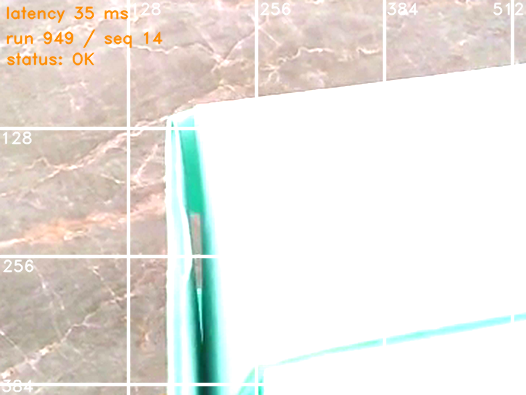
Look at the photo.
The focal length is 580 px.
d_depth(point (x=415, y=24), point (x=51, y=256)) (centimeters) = 11.9
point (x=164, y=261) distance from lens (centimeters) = 24.4
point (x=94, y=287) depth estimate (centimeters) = 23.1
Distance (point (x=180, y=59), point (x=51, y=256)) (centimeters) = 12.5
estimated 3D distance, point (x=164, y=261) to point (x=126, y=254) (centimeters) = 1.6
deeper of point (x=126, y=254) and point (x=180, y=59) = point (x=180, y=59)
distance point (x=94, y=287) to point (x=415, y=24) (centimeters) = 24.4
